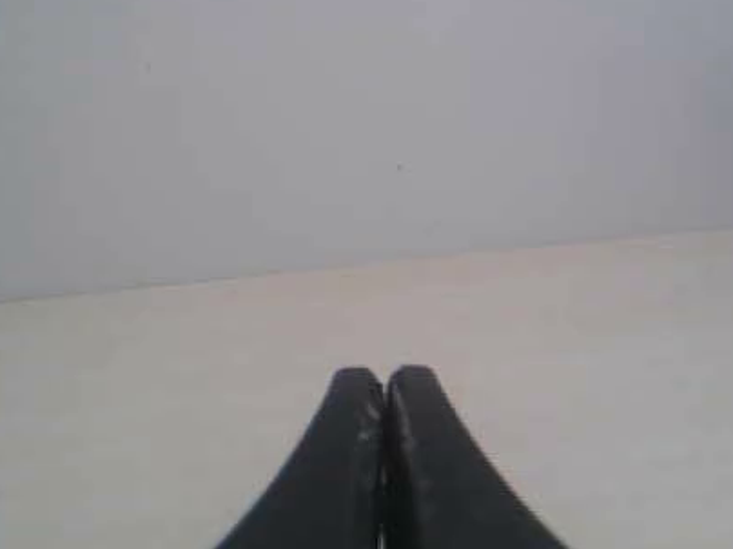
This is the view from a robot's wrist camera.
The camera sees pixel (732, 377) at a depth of 55.5 cm.
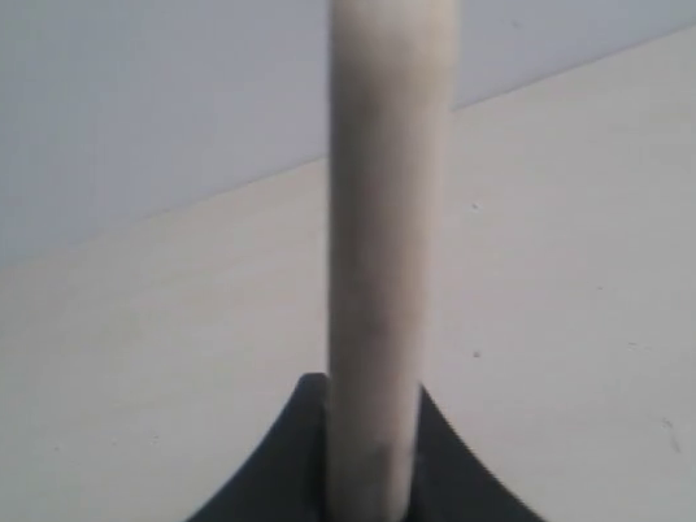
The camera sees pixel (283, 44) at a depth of 43.4 cm.
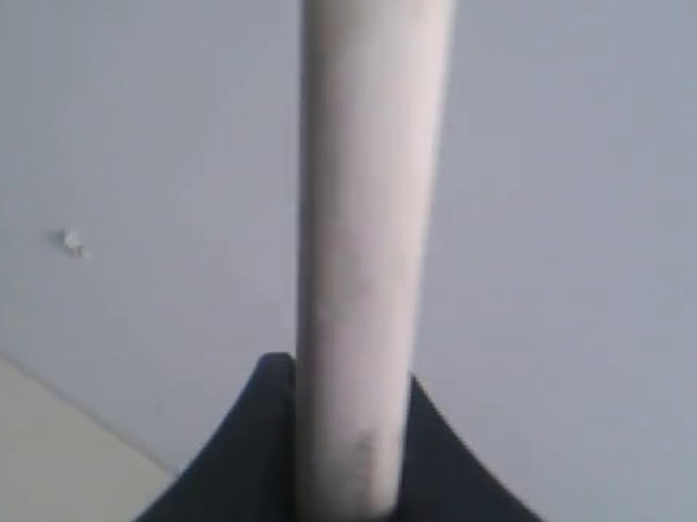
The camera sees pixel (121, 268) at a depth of 45.4 cm.
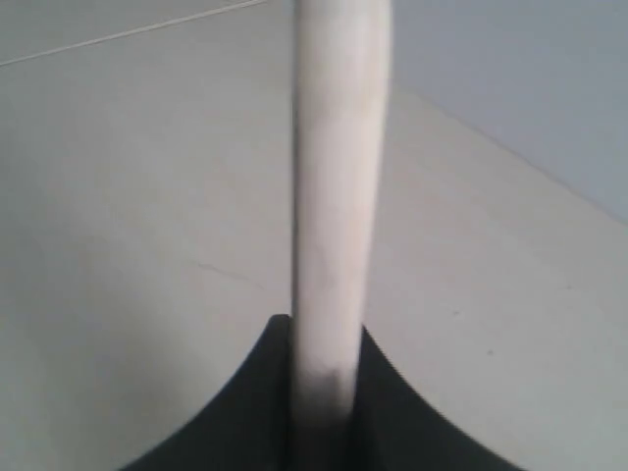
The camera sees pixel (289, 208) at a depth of 44.0 cm.
